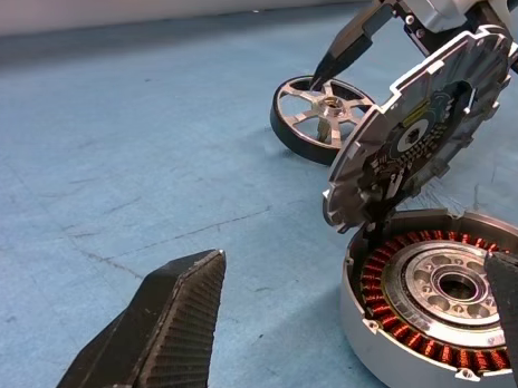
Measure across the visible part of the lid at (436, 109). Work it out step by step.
Actual size ≈ 8.7 cm
Edges: (329, 222), (508, 34)
Size in pixels = √((508 - 329)² + (222 - 34)²) = 260 px
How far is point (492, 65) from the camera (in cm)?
15.3
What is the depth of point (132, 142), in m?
0.34
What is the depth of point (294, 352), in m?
0.19
